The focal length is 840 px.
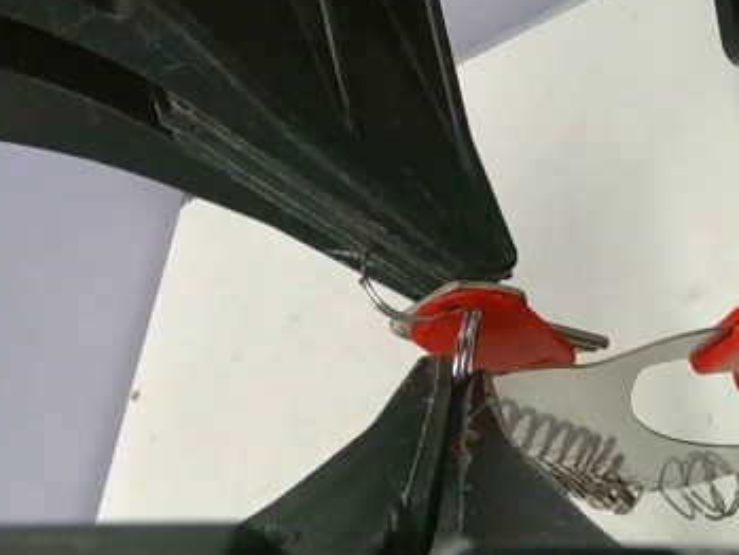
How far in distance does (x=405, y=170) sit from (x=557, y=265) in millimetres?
486

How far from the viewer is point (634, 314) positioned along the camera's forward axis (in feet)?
1.781

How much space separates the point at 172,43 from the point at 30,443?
0.803m

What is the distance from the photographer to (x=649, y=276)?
0.549 m

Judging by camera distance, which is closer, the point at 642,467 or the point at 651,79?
the point at 642,467

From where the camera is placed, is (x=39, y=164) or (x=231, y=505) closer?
(x=231, y=505)

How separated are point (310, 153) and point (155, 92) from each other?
0.031 m

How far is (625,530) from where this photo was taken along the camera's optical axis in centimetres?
47.9

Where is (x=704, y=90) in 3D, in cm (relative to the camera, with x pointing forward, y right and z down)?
(59.2, 24.8, -13.9)

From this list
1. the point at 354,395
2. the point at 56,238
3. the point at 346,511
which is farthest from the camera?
the point at 56,238

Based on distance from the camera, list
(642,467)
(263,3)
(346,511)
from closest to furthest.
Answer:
(346,511), (263,3), (642,467)

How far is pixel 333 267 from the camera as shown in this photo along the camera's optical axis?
798 mm

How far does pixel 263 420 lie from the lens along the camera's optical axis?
2.502ft

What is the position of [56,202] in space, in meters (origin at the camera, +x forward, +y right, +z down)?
(0.958, -0.337, -0.082)

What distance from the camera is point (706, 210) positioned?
0.542 m

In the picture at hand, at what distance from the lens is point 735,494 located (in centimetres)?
44.2

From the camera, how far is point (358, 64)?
146 mm

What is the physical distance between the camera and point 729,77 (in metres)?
0.580

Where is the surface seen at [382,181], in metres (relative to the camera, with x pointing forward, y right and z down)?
(0.139, 0.002, -0.016)

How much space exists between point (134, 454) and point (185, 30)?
81.1 centimetres

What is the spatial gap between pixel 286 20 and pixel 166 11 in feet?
0.077

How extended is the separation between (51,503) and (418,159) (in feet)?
2.640

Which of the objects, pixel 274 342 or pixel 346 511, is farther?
pixel 274 342
